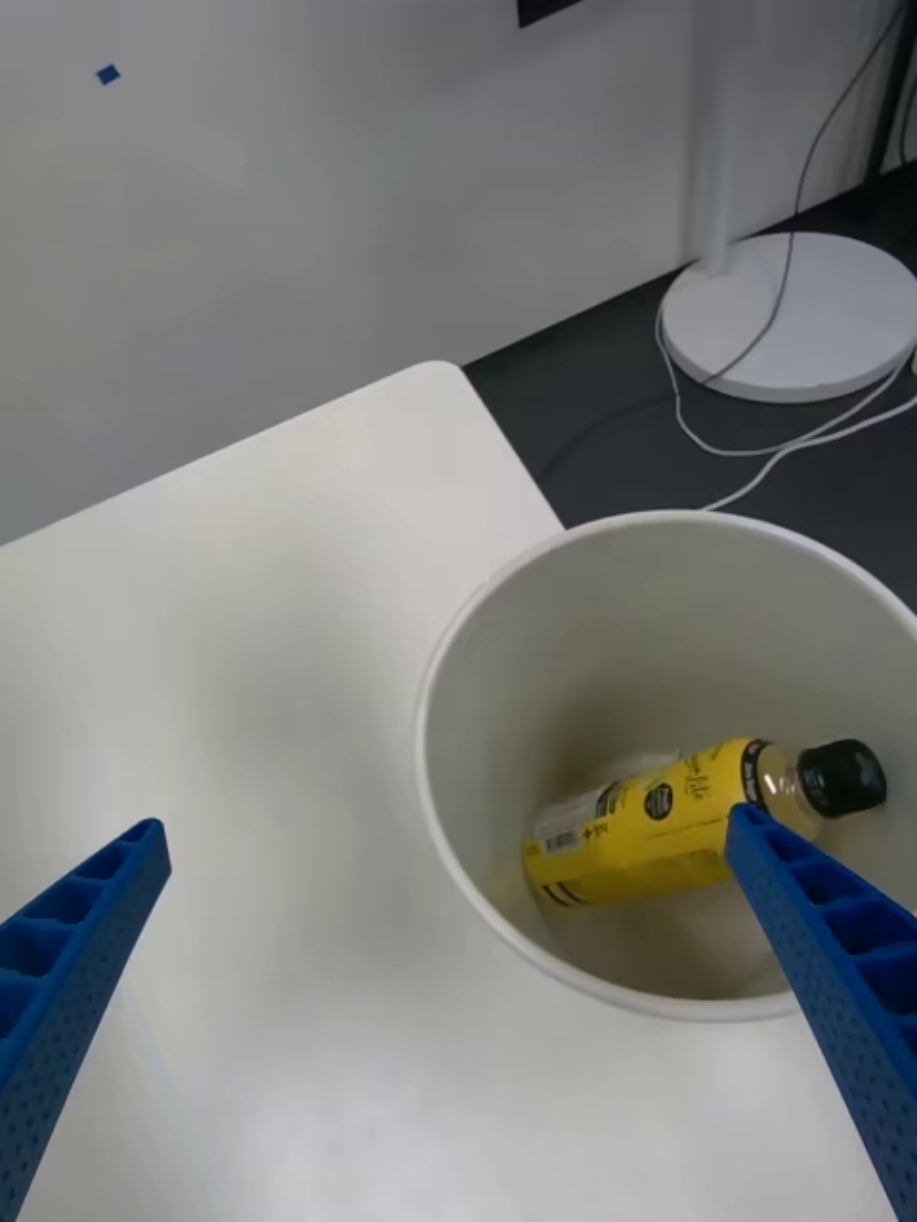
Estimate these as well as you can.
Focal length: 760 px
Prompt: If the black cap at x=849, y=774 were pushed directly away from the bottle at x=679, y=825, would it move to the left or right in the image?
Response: right

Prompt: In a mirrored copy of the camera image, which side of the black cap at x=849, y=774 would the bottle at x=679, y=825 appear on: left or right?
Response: right

